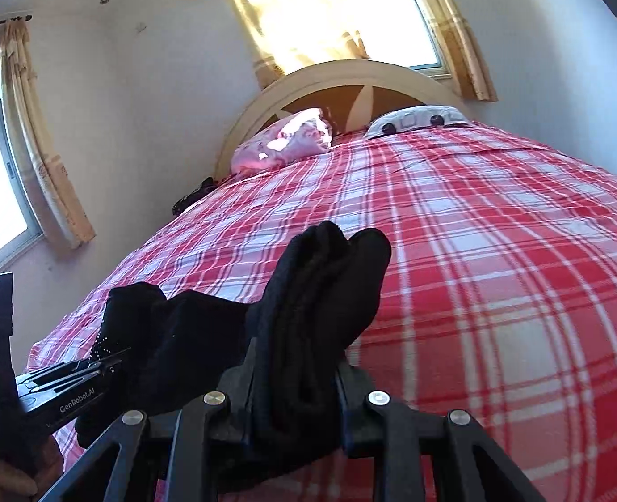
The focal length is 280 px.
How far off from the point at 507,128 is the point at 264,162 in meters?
1.69

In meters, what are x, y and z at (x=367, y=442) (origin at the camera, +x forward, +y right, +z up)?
(0.059, 0.017, -0.050)

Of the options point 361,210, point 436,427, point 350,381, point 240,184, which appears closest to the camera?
point 436,427

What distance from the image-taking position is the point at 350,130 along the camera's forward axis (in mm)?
1691

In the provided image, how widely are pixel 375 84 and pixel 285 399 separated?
186.9 cm

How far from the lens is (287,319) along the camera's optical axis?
4.14 inches

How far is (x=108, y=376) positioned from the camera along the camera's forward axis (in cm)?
15.0

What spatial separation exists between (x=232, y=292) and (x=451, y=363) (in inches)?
12.31

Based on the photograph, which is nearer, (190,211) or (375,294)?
(375,294)

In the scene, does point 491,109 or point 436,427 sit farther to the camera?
point 491,109

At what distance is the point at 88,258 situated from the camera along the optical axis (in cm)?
130.3

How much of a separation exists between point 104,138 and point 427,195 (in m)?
2.15

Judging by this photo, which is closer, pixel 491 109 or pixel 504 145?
pixel 504 145

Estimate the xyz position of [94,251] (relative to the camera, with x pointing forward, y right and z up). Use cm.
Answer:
(135.3, -134.4, 2.8)

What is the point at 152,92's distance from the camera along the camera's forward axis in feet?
5.73

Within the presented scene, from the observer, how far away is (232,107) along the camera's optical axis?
1.77 m

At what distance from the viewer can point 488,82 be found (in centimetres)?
124.7

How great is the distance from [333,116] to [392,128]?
1.691 ft

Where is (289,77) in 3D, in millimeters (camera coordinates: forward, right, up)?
(1568, -110, 1161)

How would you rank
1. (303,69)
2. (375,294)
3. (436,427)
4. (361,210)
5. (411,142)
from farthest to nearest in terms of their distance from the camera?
(303,69), (411,142), (361,210), (375,294), (436,427)

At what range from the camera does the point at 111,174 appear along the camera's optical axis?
155.3 centimetres

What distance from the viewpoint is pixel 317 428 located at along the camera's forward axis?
80mm

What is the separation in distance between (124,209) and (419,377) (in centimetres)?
206.5
